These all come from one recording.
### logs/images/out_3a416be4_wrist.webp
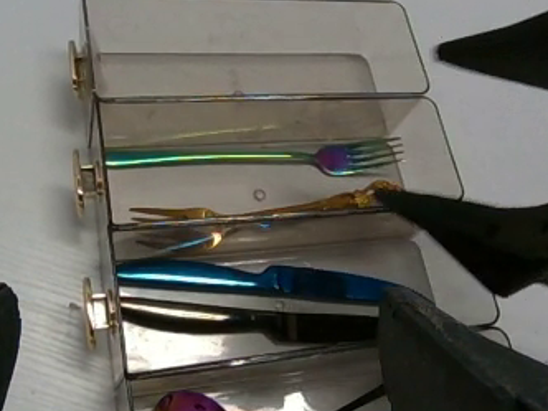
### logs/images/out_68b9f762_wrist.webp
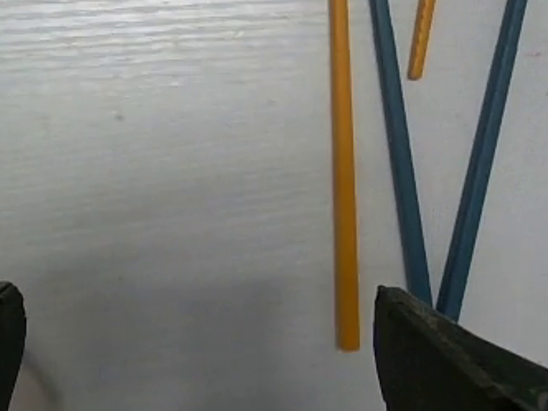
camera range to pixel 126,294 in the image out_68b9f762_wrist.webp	219 mm
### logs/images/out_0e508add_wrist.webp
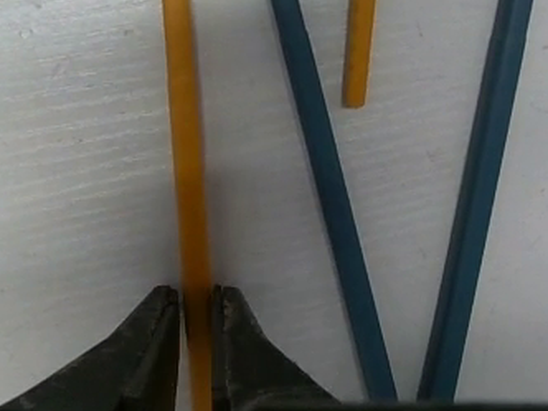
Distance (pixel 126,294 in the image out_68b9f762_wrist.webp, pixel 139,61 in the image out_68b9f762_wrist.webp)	78 mm
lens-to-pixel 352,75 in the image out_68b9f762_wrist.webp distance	220 mm
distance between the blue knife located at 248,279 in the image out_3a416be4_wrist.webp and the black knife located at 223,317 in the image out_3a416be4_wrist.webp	30 mm
